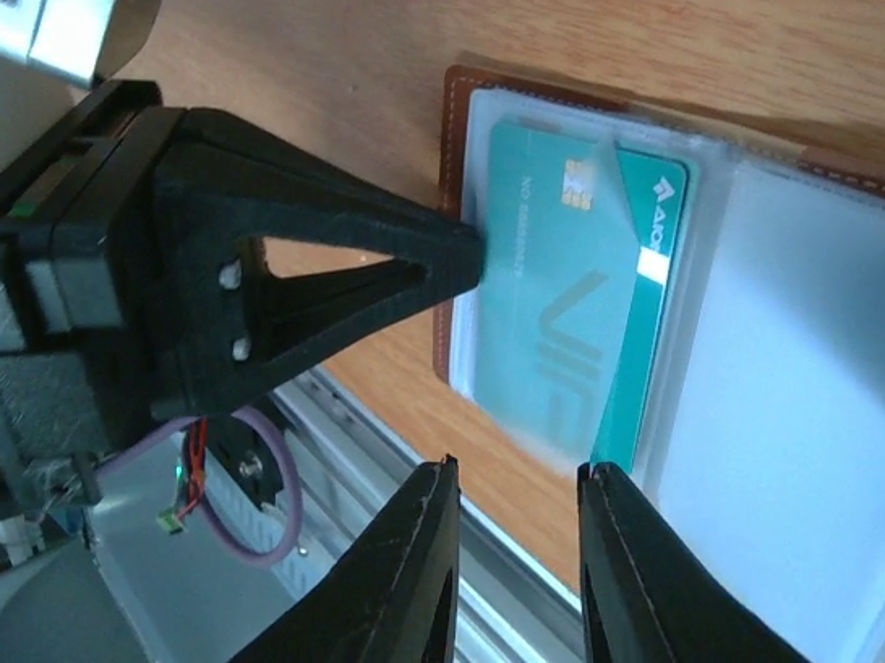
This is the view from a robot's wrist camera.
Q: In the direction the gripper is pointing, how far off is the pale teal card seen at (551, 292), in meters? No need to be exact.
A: 0.07 m
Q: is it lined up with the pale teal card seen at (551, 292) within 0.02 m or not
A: Yes
